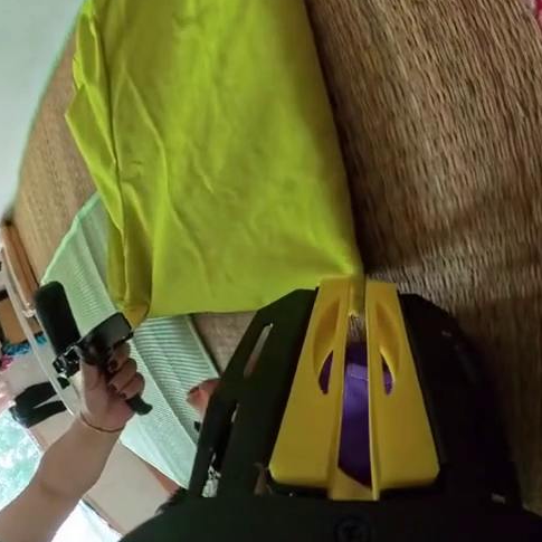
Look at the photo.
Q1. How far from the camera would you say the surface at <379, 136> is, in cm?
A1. Maybe 18.4 centimeters.

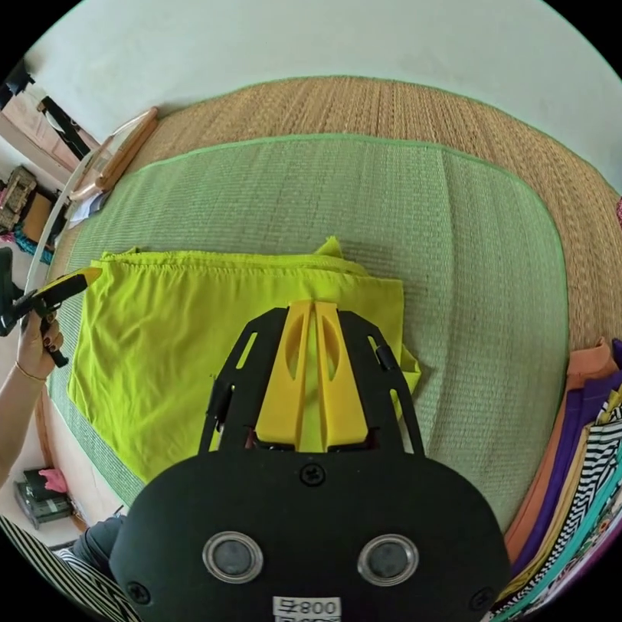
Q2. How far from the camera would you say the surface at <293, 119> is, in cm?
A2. Maybe 34.6 centimeters.

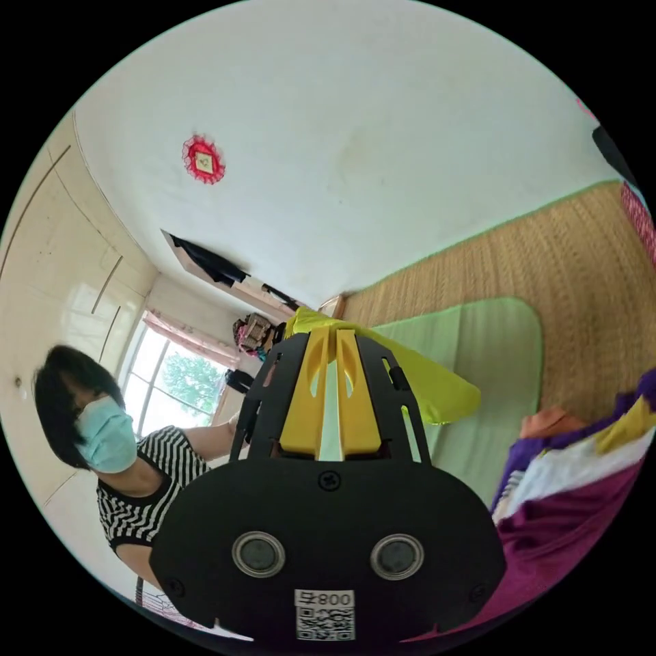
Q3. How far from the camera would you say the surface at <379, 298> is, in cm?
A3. Maybe 104.0 centimeters.

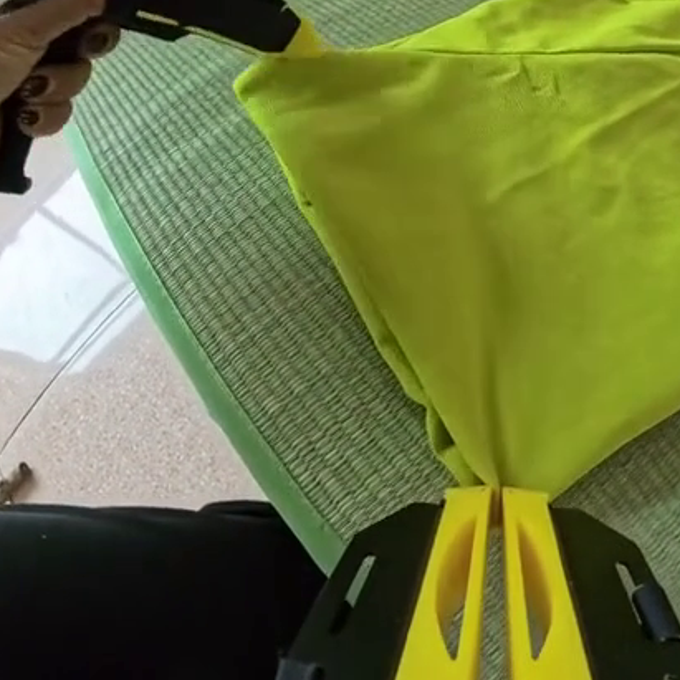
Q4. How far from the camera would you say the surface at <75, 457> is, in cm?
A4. Maybe 96.0 centimeters.

